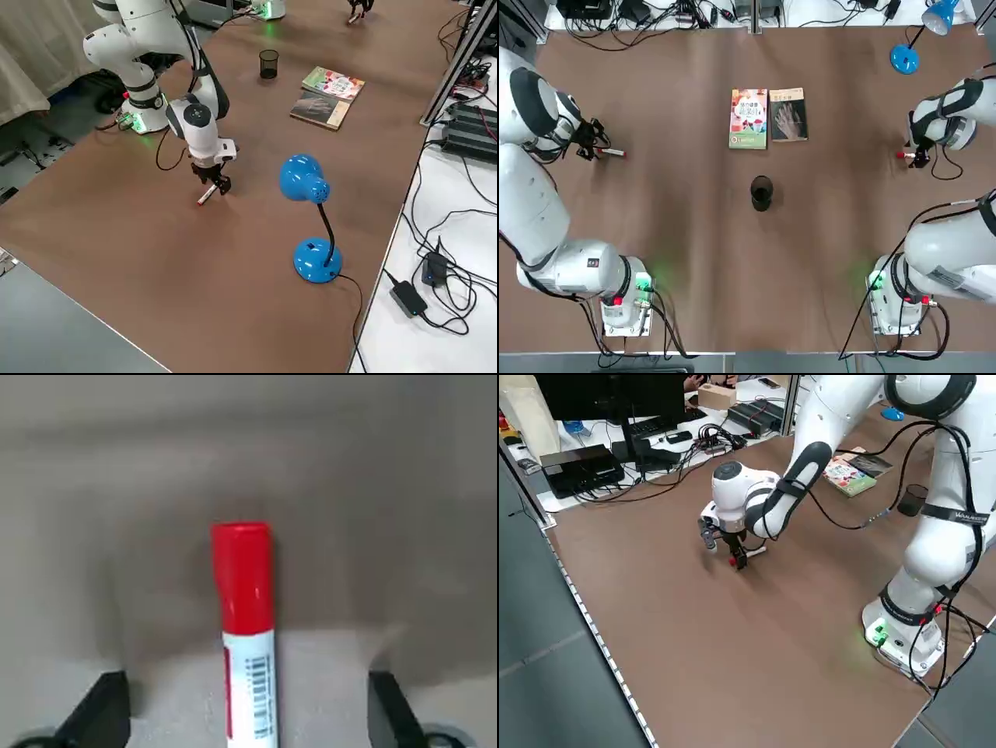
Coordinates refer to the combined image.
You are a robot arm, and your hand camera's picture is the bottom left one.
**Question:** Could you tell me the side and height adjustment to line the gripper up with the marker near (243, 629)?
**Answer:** Left: 0.0 inches; up: 1.1 inches

